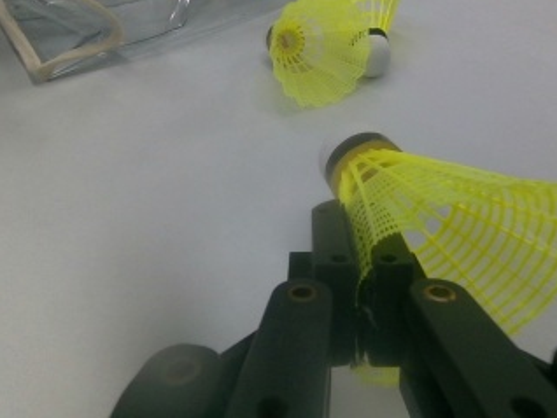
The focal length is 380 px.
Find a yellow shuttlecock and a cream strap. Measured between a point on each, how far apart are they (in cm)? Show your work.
Yellow shuttlecock: pixel (317, 37), depth ≈ 25.5 cm
Cream strap: pixel (41, 69), depth ≈ 26.7 cm
Gap in the image plane ≈ 19.6 cm
Depth gap = 26.7 - 25.5 = 1.2 cm
Distance = √(gap in the image plane² + depth gap²) = √(19.6² + 1.2²) = 19.6 cm
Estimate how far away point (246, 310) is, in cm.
15.0
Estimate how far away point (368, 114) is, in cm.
23.1
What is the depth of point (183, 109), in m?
0.243
